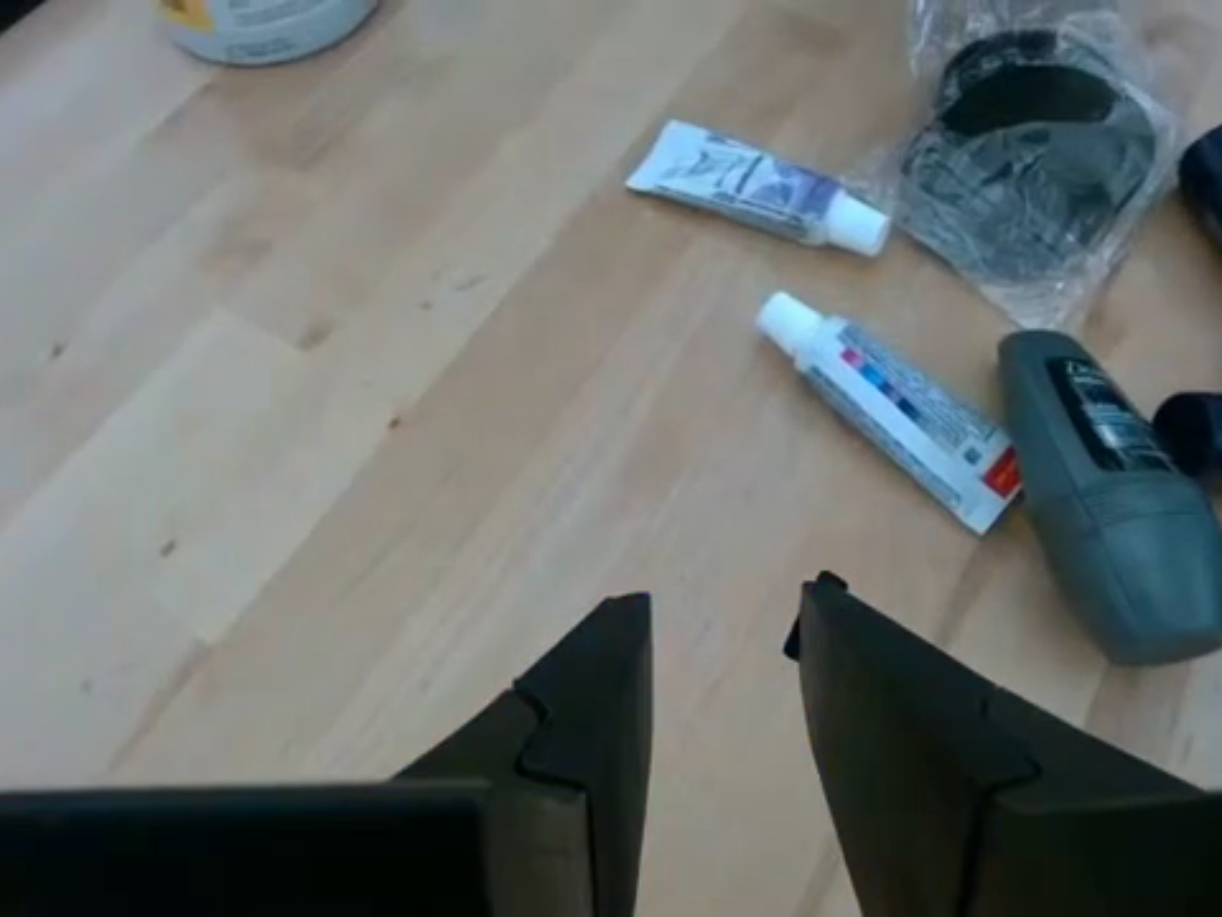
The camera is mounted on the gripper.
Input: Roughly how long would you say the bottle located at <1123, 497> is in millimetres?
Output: 104 mm
